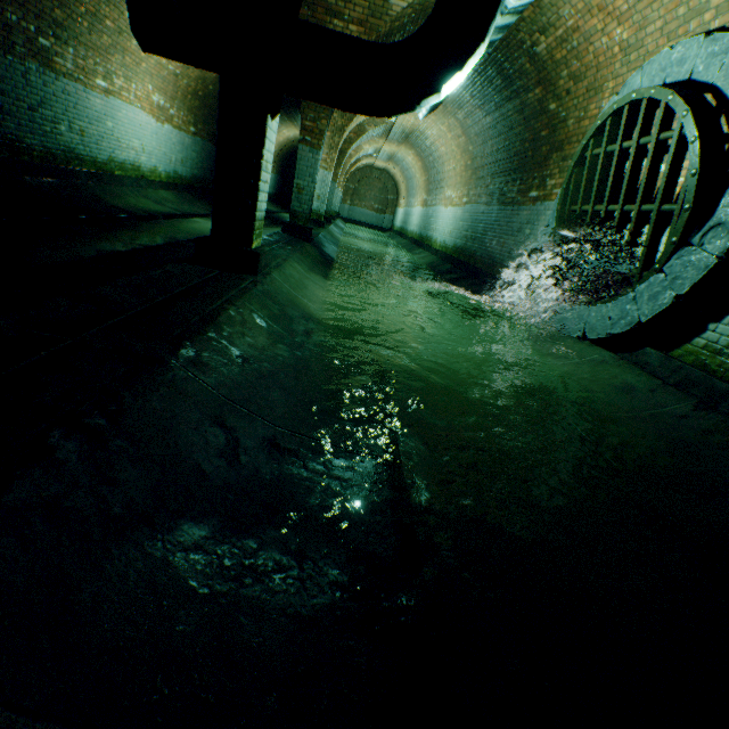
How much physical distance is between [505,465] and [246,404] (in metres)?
1.75

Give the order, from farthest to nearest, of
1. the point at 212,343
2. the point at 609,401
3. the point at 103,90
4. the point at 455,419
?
the point at 103,90 > the point at 609,401 > the point at 455,419 > the point at 212,343

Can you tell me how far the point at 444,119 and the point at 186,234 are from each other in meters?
9.14

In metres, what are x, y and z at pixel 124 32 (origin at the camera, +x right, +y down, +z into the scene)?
(-5.27, -7.30, 8.02)

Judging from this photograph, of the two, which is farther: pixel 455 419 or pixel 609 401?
pixel 609 401

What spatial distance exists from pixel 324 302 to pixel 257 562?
3655mm

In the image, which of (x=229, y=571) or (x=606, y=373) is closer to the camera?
(x=229, y=571)

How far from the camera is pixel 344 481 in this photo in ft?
5.73

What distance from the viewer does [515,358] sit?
4.57 meters

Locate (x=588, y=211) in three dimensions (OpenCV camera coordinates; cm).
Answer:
(319, -218, 519)

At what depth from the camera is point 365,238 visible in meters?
21.1

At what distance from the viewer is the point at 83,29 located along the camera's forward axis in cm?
709

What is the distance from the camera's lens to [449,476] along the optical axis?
87.4 inches

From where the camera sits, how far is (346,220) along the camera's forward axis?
31.3 m

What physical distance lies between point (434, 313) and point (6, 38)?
819 cm

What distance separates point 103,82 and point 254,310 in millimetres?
9118

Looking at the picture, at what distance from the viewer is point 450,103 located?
10.5m

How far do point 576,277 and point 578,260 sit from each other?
0.82 ft

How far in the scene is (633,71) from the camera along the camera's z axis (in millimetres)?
4852

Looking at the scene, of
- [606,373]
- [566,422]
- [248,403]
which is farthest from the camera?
[606,373]

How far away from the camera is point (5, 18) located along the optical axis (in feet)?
18.7

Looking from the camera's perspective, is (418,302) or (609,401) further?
(418,302)

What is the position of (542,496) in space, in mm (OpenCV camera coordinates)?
(1110, 819, 2270)
